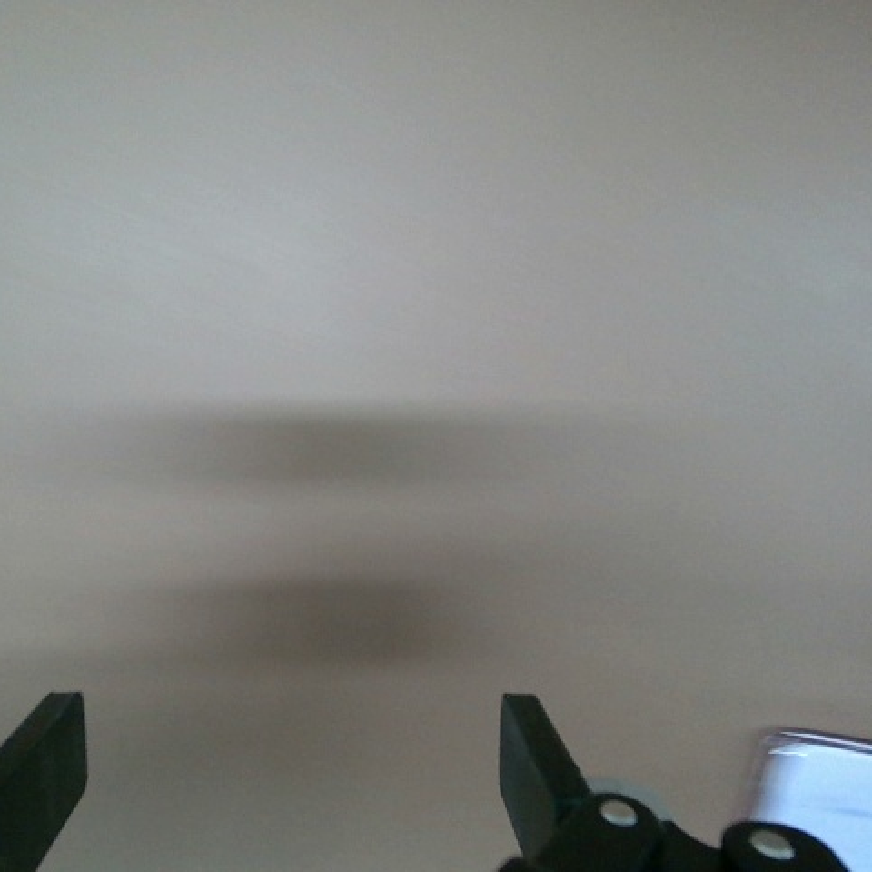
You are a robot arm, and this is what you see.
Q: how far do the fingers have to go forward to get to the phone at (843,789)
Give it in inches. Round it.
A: 7 in
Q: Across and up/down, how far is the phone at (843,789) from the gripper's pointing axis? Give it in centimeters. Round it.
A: right: 26 cm, down: 13 cm
